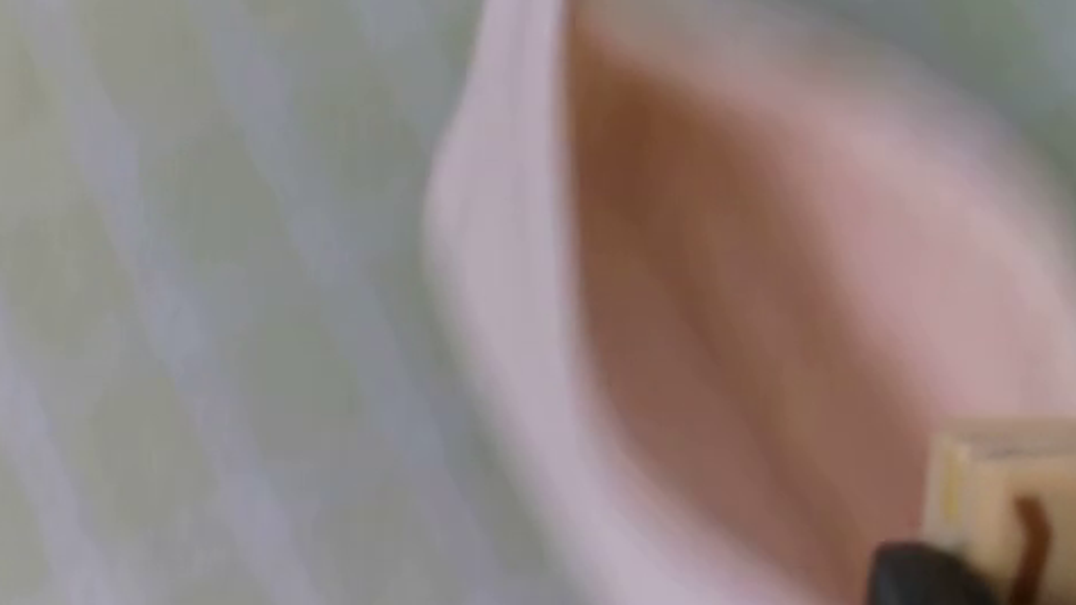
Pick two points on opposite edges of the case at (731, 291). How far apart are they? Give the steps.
Real size: about 15.9 cm
Edge pixels: (556, 547), (888, 63)
Apparent size = sqrt((888 - 556)^2 + (547 - 63)^2) = 587 px
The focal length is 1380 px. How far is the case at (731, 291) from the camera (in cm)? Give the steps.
Depth = focal length * real size / apparent size = 1380 * 15.9 / 587 = 37.4 cm
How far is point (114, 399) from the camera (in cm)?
34.1
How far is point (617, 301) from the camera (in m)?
0.35
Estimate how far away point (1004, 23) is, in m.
0.38
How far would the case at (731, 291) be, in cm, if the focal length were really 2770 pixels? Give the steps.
Depth = focal length * real size / apparent size = 2770 * 15.9 / 587 = 75.0 cm
